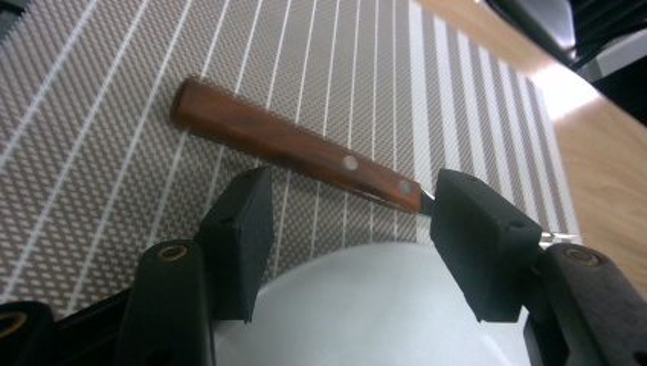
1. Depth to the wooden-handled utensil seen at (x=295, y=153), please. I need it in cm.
12.3 cm
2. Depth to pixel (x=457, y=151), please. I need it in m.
0.184 m
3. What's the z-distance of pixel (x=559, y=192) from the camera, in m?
0.229 m
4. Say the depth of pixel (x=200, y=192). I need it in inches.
4.2 in
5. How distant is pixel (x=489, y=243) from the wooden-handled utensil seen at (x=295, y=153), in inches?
2.8 in
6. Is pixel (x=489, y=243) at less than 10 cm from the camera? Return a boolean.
true
